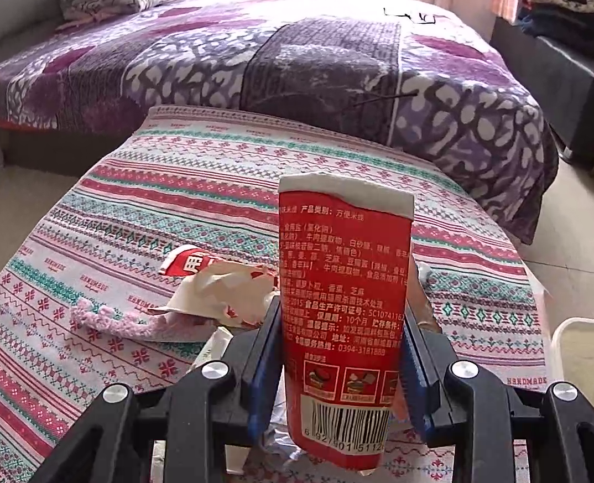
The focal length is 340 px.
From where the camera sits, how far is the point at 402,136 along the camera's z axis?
50.8cm

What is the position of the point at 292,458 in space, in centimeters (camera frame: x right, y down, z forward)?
(-0.7, 13.0, 17.5)

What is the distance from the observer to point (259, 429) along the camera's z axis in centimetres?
7.0

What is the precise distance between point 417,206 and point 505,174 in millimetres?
212

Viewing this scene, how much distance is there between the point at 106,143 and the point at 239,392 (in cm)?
79.5

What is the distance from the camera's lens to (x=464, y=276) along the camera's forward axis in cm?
31.1

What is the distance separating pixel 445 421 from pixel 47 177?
1210 mm

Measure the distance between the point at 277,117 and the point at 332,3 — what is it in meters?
0.87

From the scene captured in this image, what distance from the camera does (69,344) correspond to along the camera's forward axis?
0.853 ft

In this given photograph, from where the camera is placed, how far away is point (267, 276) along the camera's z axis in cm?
27.3

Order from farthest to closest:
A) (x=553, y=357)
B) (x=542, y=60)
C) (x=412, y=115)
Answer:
(x=542, y=60) → (x=412, y=115) → (x=553, y=357)

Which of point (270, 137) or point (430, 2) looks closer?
point (270, 137)

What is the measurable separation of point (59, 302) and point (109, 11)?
63.11 inches

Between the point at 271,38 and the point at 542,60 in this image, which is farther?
the point at 542,60

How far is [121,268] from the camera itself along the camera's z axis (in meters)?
0.32

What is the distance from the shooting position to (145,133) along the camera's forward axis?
52.0 centimetres

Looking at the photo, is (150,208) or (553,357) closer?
(553,357)

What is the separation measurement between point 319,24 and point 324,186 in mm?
779

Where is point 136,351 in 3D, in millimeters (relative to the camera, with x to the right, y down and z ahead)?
(-142, 96, 264)

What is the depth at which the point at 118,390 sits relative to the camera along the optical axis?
0.230 ft

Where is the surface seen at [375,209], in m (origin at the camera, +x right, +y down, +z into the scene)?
(0.021, -0.009, 0.091)

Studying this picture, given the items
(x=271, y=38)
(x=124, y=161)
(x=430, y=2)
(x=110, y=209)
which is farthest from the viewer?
(x=430, y=2)

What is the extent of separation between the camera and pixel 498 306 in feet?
0.95
